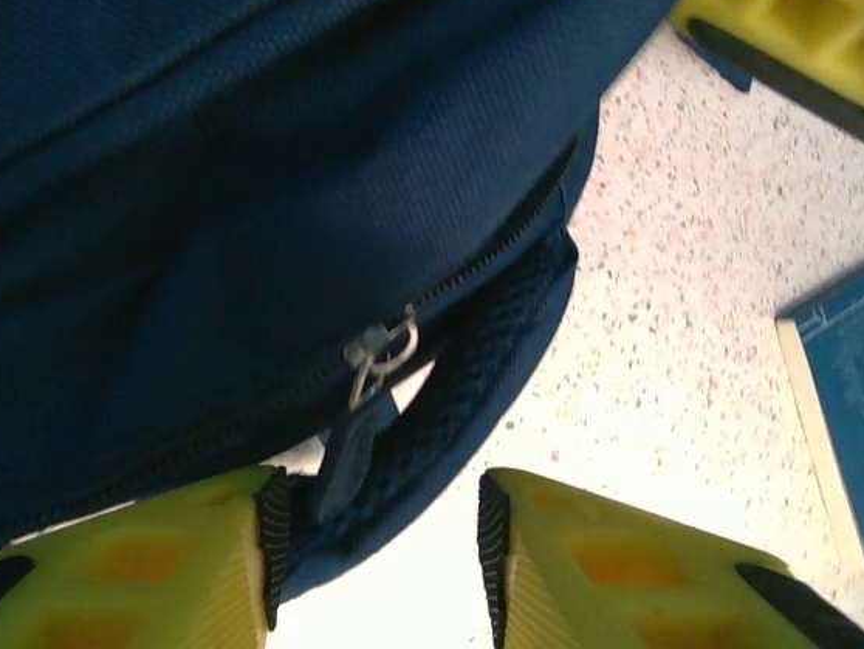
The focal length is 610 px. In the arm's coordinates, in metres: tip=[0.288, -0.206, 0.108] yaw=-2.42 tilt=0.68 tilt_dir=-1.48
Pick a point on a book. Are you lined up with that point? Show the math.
Book: pixel (822, 332)
Where the gripper would land if it went straight down: (330, 464)
Error right in the picture ≈ 0.267 m
Error up in the picture ≈ 0.021 m
Picture right, in the arm's axes = (cos(yaw), sin(yaw)) = (cos(-2.42), sin(-2.42)) = (-0.751, -0.661)
Picture up, in the arm's axes = (-sin(yaw), cos(yaw)) = (0.661, -0.751)
Move = error right × picture right + error up × picture up = 0.267 × (-0.751, -0.661) + 0.021 × (0.661, -0.751) = (-0.187, -0.192) m
Target = tip + move = (0.288, -0.206) + (-0.187, -0.192) = (0.101, -0.398) m
Length of the move = √((-0.187)² + (-0.192)²) = 0.268 m
Lined up (within 0.02 m)? 0.268 ≥ 0.02, so no
